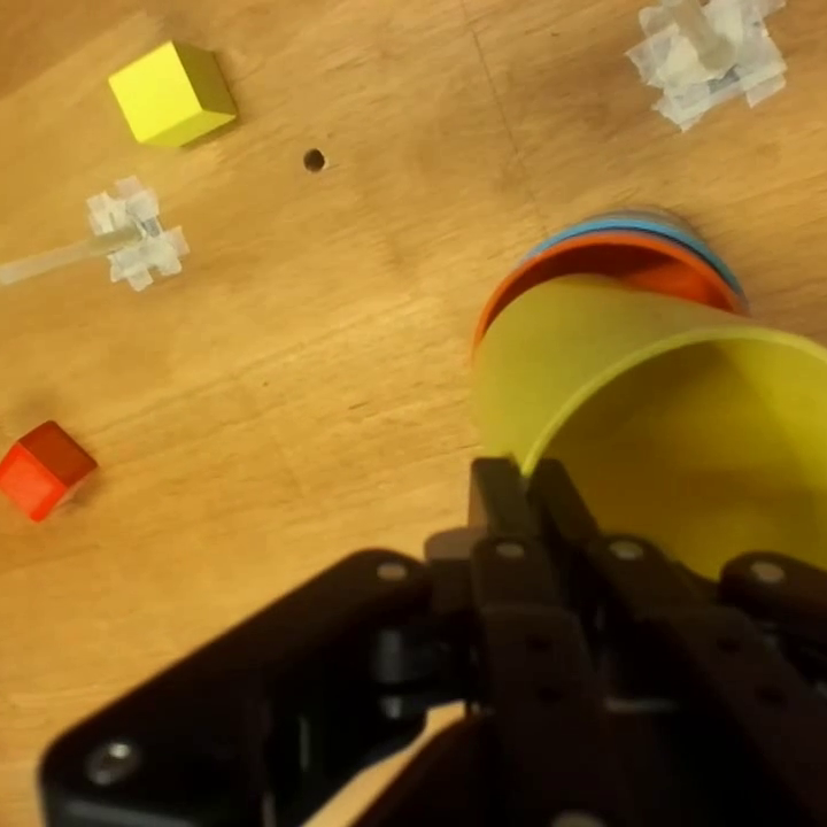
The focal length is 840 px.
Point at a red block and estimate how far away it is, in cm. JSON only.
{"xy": [45, 471], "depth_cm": 44.3}
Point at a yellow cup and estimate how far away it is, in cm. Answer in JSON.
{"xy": [715, 460], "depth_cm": 21.8}
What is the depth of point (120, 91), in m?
0.34
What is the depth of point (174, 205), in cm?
38.7
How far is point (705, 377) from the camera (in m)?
0.22
